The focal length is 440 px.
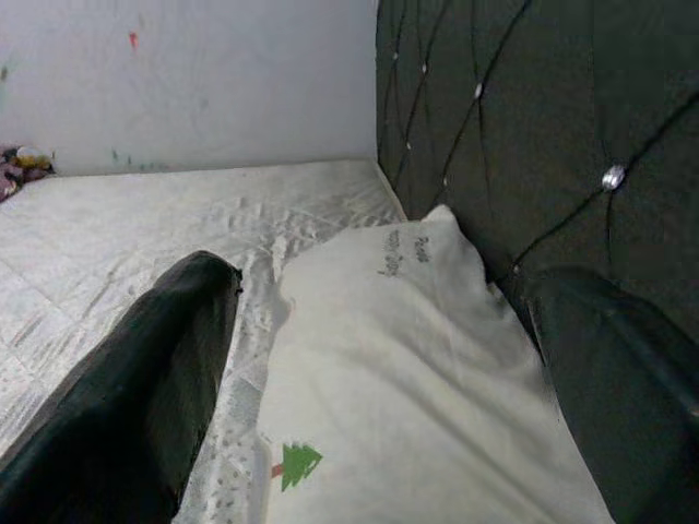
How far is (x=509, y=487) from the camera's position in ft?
1.063

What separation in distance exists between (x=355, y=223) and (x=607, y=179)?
2.412ft

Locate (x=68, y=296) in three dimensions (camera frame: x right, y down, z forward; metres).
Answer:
(-0.532, 0.073, 0.843)

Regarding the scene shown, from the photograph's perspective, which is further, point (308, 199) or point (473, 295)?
point (308, 199)

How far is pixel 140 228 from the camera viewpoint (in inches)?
42.64

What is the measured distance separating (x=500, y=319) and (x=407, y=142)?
24.06 inches

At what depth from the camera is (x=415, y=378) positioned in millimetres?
407

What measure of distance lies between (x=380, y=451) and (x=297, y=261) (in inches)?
15.98

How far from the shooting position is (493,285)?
59.4 cm

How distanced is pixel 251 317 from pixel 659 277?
0.611m

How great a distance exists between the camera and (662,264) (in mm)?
316

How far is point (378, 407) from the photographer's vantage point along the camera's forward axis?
395mm

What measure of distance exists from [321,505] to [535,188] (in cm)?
37.2

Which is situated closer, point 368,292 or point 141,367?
point 141,367

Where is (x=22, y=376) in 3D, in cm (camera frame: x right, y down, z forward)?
(-48.7, 17.6, 66.6)

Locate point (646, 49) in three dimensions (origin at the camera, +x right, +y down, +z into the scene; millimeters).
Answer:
(211, -149, 321)

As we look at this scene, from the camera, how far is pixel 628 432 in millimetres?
71

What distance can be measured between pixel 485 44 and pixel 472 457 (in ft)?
1.642

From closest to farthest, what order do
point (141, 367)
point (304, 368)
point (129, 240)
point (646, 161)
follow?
point (141, 367)
point (646, 161)
point (304, 368)
point (129, 240)

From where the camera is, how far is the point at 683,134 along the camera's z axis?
0.292 m

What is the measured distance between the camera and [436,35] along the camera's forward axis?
763 mm

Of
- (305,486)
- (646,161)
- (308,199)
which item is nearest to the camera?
(646,161)

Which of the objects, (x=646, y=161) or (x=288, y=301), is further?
(x=288, y=301)
